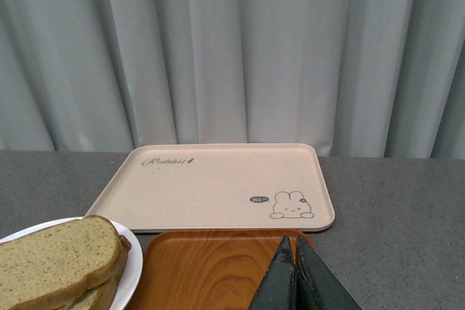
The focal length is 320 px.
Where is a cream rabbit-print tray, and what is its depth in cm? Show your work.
Location: (224, 185)
Edges: (104, 188), (326, 187)
Apparent span = √((326 − 104)² + (188 − 187)²) = 222 px
Real span ≈ 37.5 cm
Depth = focal length × real span ÷ apparent span = 320 × 37.5 ÷ 222 = 54.1 cm
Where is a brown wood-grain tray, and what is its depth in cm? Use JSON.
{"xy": [203, 275], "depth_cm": 39.1}
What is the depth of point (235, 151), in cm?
66.0
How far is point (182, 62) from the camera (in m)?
0.588
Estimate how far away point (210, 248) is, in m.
0.430
